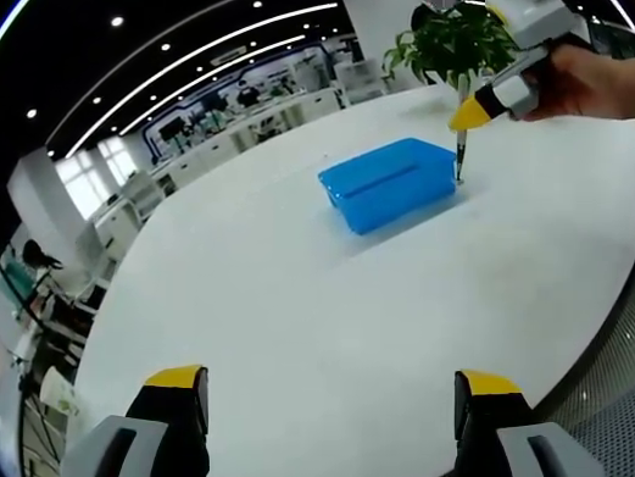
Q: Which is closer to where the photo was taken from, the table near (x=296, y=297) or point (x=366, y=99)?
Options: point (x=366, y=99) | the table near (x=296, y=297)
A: the table near (x=296, y=297)
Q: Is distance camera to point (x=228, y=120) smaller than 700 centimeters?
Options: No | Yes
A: Yes
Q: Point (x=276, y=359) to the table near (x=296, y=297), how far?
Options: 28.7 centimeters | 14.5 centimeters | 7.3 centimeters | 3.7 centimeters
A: 7.3 centimeters
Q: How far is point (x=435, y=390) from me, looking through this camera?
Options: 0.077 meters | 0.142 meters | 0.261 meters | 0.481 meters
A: 0.142 meters
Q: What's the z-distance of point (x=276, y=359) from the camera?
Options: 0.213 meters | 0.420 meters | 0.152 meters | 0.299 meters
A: 0.213 meters
